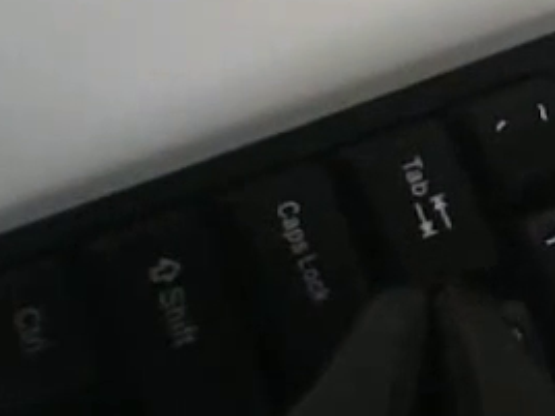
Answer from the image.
The point at (96, 317) lies at roughly 0.147 m from the camera.
Looking at the point at (398, 352) and the point at (317, 87), the camera sits closer to the point at (398, 352).
The point at (371, 193) lies at a distance from the point at (398, 352) of about 0.054 m.
The direct distance between the point at (299, 263) and the point at (317, 87) works out to 0.039 m.
Of the point at (255, 75) and the point at (371, 193), the one with the larger depth is the point at (255, 75).
The photo places the point at (454, 19) at a depth of 0.176 m.
